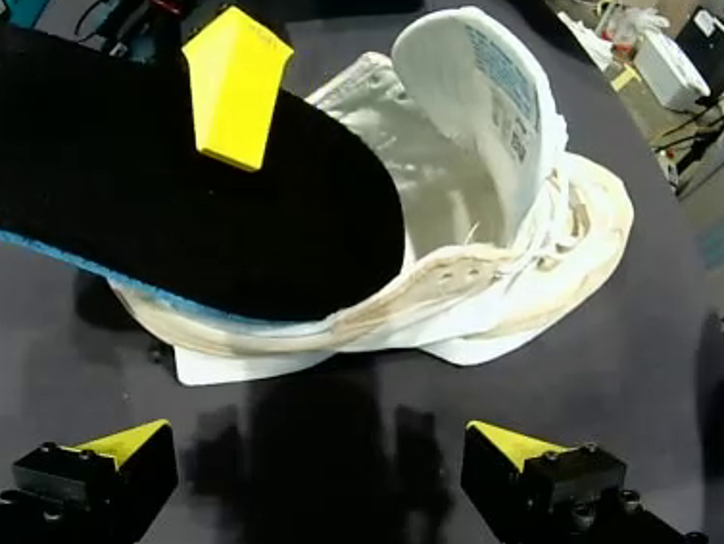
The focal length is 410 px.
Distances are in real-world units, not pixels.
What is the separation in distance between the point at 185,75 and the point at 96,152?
36 mm

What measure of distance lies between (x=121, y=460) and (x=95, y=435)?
0.519ft

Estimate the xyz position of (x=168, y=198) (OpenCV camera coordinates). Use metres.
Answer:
(-0.044, -0.017, 0.083)

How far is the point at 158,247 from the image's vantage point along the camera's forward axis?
0.081 meters

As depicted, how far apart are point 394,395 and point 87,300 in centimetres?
19.2

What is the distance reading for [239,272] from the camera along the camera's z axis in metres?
0.097

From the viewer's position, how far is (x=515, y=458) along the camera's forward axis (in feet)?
0.284

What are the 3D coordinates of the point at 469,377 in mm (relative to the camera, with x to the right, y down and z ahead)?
(62, 59, 219)

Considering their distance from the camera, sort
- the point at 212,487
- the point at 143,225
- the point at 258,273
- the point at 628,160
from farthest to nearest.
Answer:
the point at 628,160 → the point at 212,487 → the point at 258,273 → the point at 143,225

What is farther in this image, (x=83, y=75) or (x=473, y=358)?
(x=473, y=358)

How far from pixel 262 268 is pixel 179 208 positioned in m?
0.027

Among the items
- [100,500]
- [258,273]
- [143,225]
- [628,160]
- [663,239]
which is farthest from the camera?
[628,160]

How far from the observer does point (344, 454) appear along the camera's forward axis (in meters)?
0.197

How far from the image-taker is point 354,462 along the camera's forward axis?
7.73 inches

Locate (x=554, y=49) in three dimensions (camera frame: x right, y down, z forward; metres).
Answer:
(0.211, -0.235, 0.352)

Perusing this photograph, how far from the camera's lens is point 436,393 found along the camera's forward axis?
0.704 feet

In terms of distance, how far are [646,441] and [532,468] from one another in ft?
0.739

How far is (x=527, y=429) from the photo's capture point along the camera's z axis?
0.212m

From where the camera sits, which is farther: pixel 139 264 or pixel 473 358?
pixel 473 358

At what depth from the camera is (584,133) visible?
1.003 feet

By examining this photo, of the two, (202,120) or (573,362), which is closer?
(202,120)

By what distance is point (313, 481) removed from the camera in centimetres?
19.0

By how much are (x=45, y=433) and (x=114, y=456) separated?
18.1 centimetres
